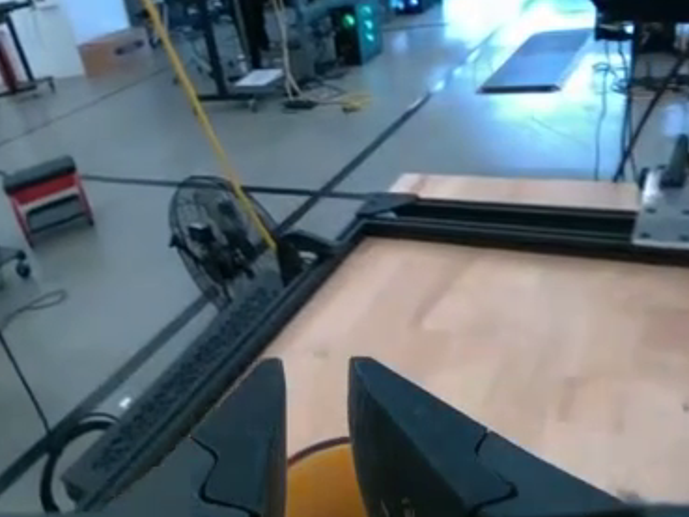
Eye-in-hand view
At what distance from the camera does the spot at pixel (178, 127) appear, in cm?
Around 467 centimeters.
At what distance from the camera does the spot at pixel (159, 209) appear, in cm?
Around 328 centimeters.
At what distance from the camera does the spot at pixel (484, 452) appear, in cm?
Around 7 centimeters.
At what distance from the camera does the spot at pixel (129, 133) appear, in cm?
Around 473 centimeters.
At what distance from the camera does the spot at pixel (55, 277) appear, in cm?
Around 275 centimeters.
At what distance from the camera does the spot at pixel (176, 112) appear, in cm?
Around 498 centimeters.
